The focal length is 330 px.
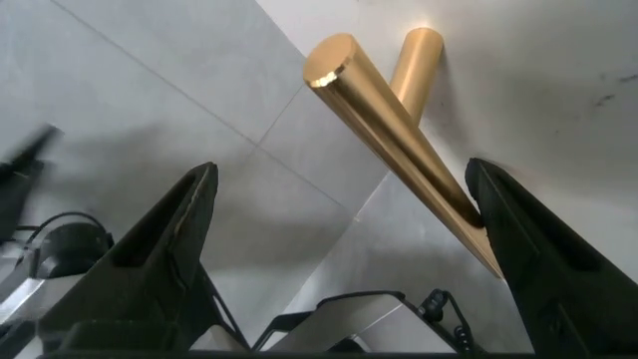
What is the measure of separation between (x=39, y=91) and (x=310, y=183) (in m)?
0.505

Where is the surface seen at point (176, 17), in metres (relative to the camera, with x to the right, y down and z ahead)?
(-0.203, -0.232, 0.470)

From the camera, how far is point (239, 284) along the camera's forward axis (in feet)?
2.785

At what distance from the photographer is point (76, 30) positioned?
430 millimetres

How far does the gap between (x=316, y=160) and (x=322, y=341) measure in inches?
15.06

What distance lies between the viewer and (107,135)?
1.681 feet

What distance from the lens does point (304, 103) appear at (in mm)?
645

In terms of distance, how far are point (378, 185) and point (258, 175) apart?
347mm

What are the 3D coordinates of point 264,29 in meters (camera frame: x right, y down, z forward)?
(-0.086, -0.244, 0.534)

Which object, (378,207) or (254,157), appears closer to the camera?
(254,157)

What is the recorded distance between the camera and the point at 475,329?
628 mm

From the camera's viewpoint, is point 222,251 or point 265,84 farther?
point 222,251

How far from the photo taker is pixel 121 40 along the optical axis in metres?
0.455

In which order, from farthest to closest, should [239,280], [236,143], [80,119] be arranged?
[239,280] → [236,143] → [80,119]

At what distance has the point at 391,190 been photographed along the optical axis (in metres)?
0.870

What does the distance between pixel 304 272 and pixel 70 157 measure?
0.631m

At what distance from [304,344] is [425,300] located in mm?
266

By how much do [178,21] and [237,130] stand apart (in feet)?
0.664

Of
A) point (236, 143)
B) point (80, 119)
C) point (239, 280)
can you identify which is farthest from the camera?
point (239, 280)

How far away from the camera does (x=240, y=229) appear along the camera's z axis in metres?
0.749

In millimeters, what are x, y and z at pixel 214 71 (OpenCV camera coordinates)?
(-167, -174, 533)

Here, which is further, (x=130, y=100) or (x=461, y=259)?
(x=461, y=259)

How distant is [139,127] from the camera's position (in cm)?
52.7
